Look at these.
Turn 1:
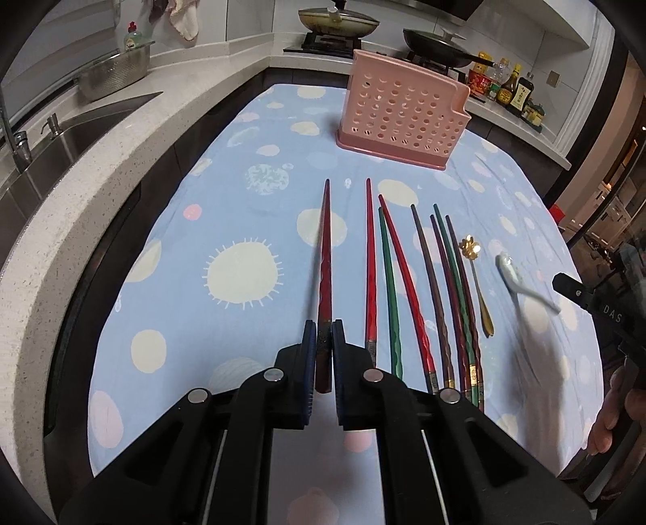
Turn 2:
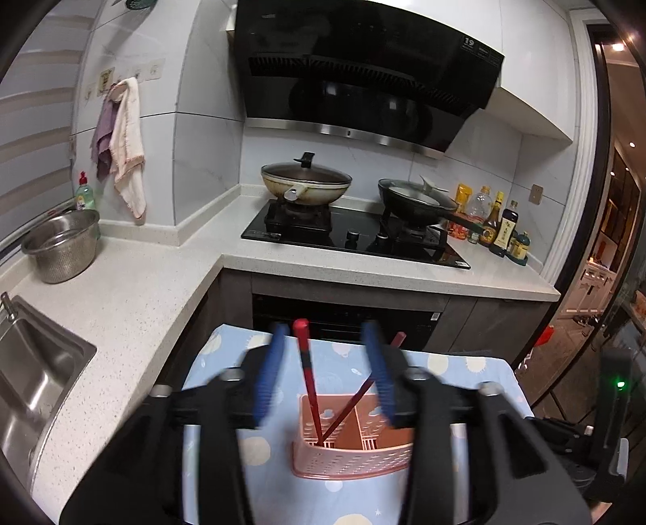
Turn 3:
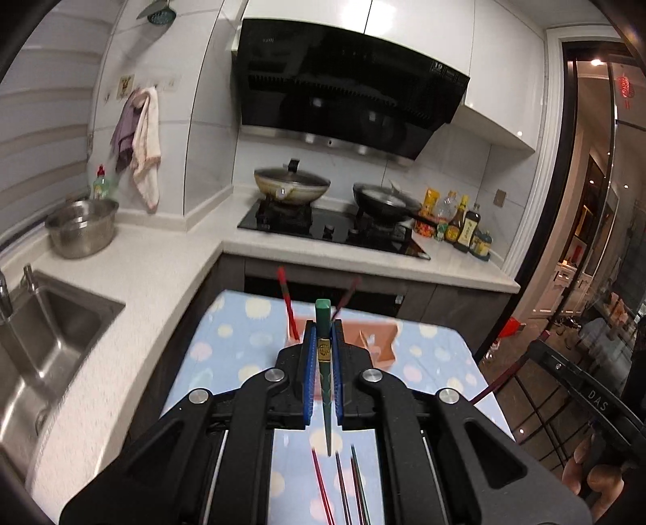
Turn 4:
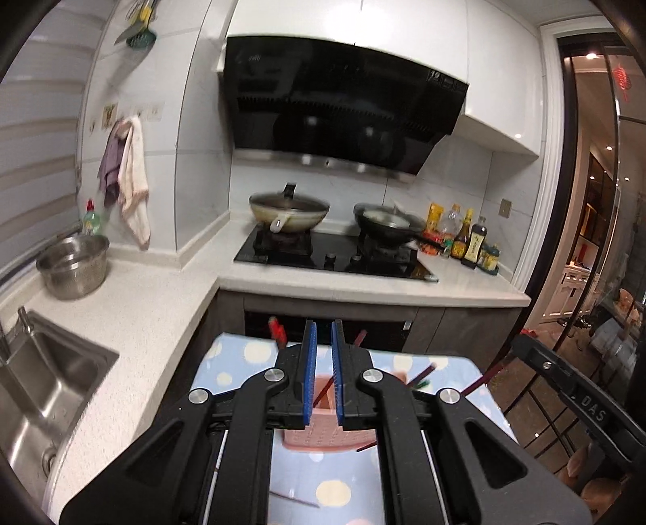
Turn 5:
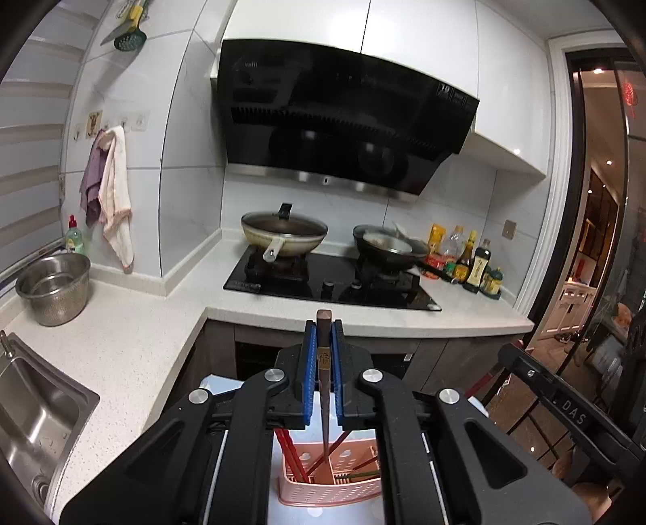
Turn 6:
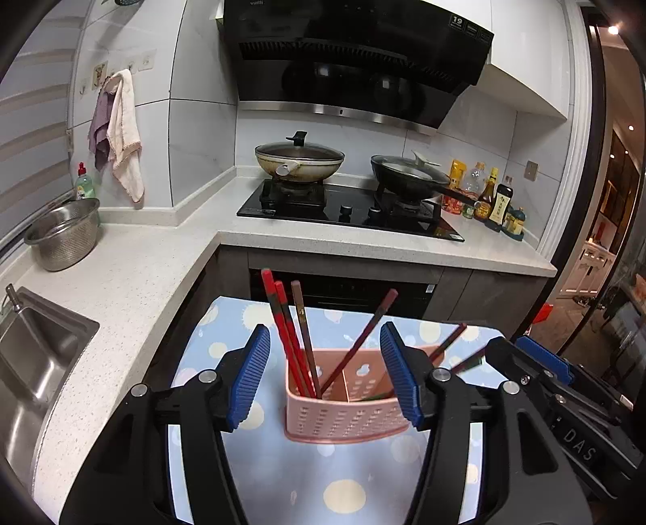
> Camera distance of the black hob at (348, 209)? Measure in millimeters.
759 mm
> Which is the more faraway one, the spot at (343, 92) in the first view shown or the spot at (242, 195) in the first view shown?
The spot at (343, 92) in the first view shown
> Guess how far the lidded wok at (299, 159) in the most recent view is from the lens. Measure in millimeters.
715 mm
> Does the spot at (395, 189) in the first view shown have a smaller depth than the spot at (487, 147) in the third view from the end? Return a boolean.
True
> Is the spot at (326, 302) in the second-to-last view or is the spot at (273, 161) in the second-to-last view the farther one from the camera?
The spot at (273, 161) in the second-to-last view
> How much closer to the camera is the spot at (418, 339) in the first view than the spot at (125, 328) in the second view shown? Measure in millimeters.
132 mm
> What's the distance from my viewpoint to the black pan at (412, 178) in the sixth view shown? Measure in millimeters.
758 mm
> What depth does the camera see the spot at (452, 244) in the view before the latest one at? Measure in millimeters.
1196 mm
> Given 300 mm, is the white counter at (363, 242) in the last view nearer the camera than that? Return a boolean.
False
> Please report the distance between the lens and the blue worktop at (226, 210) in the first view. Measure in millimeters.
232 mm
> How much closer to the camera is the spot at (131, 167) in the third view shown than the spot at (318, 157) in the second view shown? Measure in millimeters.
494 mm
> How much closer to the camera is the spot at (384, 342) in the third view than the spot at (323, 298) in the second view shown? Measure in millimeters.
265 mm
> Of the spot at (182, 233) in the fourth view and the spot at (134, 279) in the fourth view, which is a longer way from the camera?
The spot at (182, 233) in the fourth view
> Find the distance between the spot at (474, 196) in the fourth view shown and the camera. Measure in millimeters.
1256 mm
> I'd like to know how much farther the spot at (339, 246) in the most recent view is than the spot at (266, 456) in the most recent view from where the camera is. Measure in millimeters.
405 mm
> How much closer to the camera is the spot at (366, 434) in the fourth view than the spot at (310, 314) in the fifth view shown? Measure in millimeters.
366 mm
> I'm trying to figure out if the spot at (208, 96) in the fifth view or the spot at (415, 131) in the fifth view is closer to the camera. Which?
The spot at (208, 96) in the fifth view
